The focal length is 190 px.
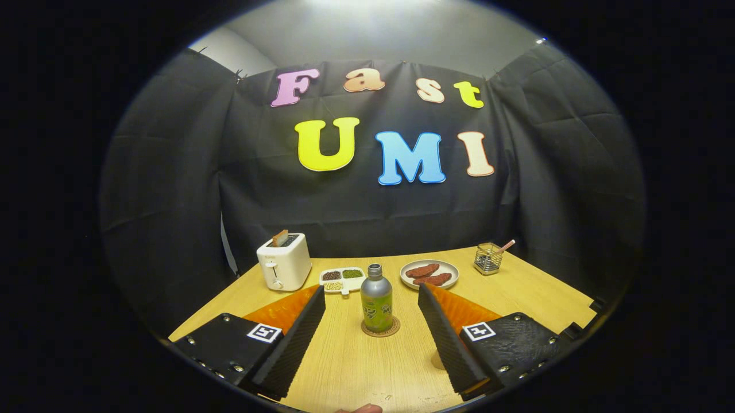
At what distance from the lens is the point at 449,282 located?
1.653 ft

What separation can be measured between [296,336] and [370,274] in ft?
0.814

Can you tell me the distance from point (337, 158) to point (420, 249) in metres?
0.640

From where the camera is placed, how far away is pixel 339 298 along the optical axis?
0.486 metres

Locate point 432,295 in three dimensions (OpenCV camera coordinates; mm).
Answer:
(42, 66, 117)

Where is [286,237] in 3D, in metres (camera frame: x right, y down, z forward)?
(-0.302, 0.093, 0.605)

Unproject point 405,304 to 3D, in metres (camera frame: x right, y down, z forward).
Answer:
(0.087, 0.278, 0.447)

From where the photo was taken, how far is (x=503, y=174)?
0.889 metres

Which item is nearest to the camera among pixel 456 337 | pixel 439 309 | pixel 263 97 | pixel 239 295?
pixel 456 337

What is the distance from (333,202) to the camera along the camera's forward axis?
841mm

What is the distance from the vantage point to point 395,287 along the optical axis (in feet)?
1.773

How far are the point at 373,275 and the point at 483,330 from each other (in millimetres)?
260

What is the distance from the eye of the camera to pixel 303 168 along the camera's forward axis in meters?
0.805

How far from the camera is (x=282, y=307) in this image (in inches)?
3.89

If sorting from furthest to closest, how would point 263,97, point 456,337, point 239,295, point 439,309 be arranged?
point 263,97
point 239,295
point 439,309
point 456,337

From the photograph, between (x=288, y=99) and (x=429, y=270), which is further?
(x=288, y=99)

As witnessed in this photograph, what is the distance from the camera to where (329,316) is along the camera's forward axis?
0.404m

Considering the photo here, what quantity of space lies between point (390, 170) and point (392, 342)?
30.67 inches

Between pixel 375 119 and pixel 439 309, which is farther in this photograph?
pixel 375 119

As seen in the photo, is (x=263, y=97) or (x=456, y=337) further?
(x=263, y=97)

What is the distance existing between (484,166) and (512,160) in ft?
0.775

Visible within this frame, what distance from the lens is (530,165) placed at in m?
0.760

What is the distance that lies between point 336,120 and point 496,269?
1.002 meters
